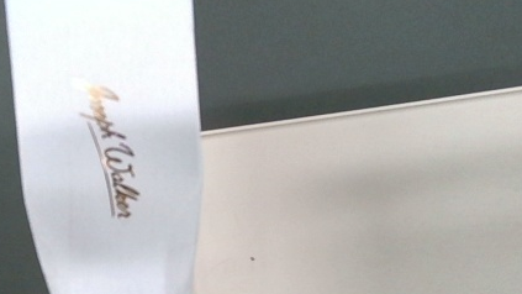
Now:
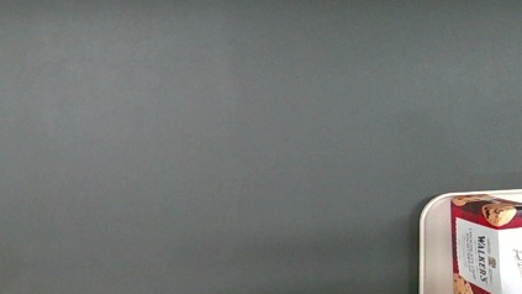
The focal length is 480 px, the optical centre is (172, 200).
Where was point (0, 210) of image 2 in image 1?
out of view
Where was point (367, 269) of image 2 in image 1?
hidden
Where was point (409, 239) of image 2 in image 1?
hidden
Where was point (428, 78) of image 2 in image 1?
out of view
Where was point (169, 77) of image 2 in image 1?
out of view
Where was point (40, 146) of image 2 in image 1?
out of view
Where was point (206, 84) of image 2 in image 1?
out of view
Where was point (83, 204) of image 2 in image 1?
out of view
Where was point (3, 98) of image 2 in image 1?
out of view
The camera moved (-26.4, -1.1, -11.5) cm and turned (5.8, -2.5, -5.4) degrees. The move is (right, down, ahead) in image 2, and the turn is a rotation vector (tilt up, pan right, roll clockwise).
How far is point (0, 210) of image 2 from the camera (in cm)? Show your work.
Match in image 1: out of view, so can't triangulate
Estimated depth ~ 58.7 cm
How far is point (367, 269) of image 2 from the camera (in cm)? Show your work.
Match in image 1: hidden, so can't triangulate
Estimated depth ~ 57.1 cm
